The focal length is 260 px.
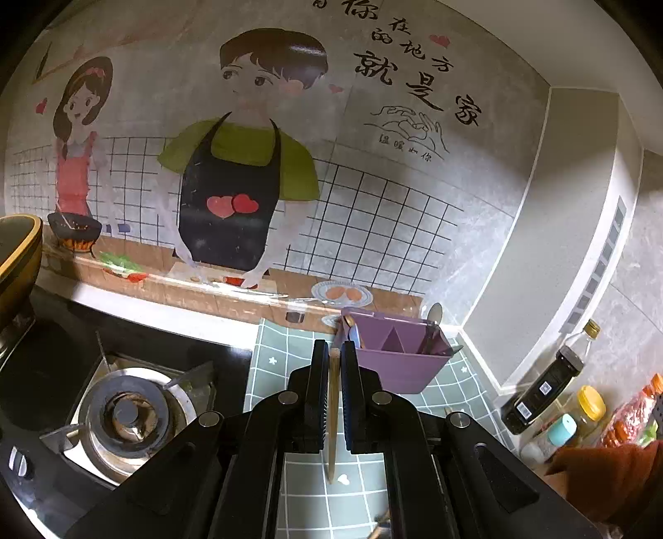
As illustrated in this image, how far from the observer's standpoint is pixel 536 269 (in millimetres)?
366

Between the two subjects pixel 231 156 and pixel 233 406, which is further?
pixel 231 156

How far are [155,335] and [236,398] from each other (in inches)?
7.24

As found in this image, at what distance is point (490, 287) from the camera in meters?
0.48

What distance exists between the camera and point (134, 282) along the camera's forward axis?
1.275ft

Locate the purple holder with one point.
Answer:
(398, 356)

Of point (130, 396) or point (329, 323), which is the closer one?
point (130, 396)

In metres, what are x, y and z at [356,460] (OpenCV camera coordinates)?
(0.032, 0.242, 0.279)

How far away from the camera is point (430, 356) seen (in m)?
0.36

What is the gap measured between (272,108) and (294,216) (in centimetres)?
17.3

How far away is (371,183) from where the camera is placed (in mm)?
373

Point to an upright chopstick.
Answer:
[333, 418]

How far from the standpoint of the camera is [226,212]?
1.211 feet

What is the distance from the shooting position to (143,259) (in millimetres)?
382

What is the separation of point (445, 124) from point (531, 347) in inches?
16.35

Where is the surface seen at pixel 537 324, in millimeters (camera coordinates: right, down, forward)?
(367, 79, 344)

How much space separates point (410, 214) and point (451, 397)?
351 millimetres

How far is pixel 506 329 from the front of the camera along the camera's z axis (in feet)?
1.38

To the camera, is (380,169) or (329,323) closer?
(380,169)
